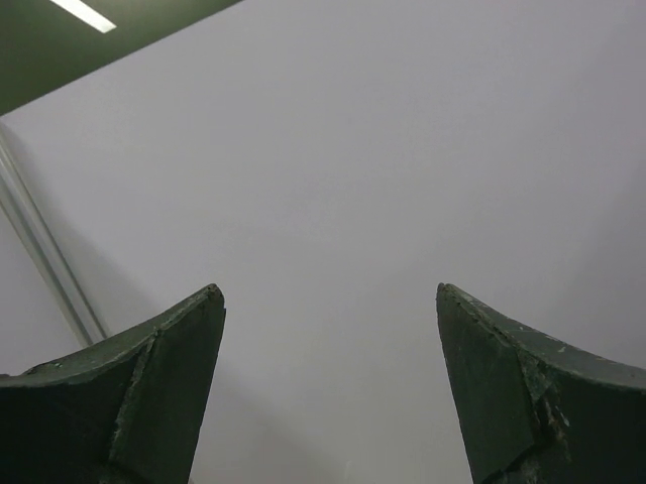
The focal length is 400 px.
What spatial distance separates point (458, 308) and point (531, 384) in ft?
0.147

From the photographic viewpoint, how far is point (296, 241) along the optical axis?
0.567 metres

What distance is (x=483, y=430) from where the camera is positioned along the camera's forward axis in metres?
0.102

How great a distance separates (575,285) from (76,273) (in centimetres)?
73.3

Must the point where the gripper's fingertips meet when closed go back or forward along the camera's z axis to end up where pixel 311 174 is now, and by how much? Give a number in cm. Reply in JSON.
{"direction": "forward", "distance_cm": 39.8}

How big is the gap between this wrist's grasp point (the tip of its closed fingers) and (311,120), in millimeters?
424

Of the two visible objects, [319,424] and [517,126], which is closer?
[517,126]

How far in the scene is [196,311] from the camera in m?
0.119

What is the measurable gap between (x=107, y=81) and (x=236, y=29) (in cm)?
18.9

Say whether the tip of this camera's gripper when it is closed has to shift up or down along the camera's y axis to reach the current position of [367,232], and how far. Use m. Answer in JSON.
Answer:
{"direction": "up", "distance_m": 0.034}

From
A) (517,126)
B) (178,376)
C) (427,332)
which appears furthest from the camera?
(427,332)

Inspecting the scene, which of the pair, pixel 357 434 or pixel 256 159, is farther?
pixel 357 434

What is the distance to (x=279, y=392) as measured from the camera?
2.002 feet

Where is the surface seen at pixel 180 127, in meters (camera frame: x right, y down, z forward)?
(-0.203, -0.158, 0.537)

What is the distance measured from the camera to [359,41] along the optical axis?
507 millimetres

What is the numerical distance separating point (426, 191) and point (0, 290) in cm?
58.3

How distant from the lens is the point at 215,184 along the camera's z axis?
55.3 centimetres

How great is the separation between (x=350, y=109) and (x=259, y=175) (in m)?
0.153

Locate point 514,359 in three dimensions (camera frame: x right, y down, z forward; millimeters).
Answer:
(40, 25, 84)

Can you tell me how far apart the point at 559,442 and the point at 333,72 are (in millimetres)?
519

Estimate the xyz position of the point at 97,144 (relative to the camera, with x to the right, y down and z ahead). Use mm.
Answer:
(-322, -137, 545)

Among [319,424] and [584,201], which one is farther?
[319,424]

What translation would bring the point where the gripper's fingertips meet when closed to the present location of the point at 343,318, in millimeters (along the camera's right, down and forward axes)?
(22, 93, 437)

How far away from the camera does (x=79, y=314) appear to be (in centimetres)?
57.7

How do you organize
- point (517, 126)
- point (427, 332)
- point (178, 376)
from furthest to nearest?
point (427, 332) > point (517, 126) > point (178, 376)

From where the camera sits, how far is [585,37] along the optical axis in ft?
1.647

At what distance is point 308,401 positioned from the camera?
0.611 m
